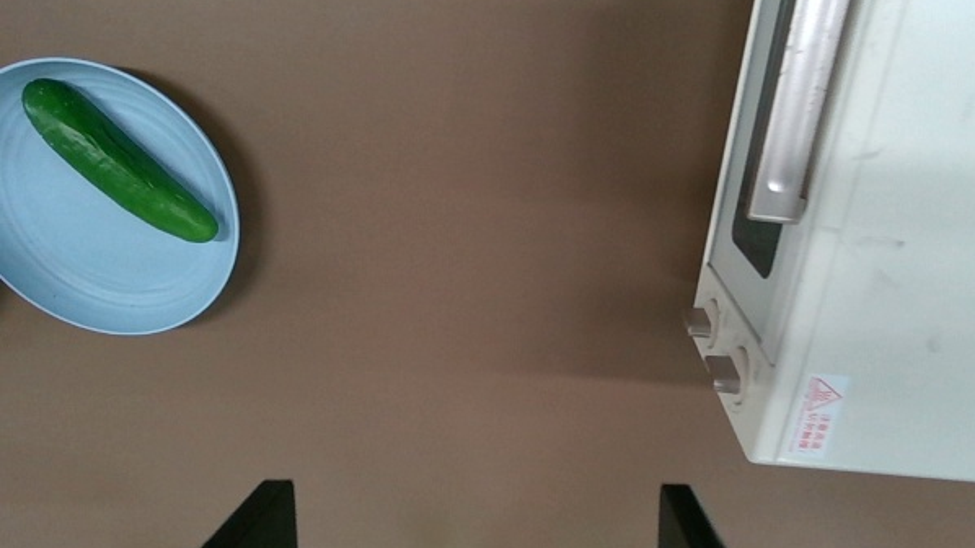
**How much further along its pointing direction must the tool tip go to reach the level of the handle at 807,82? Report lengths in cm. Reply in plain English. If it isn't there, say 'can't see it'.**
15.8 cm ahead.

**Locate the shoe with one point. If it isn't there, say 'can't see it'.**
can't see it

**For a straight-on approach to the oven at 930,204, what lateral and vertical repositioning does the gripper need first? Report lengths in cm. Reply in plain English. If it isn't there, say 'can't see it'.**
You'd go 20.2 cm right and 6.6 cm up.

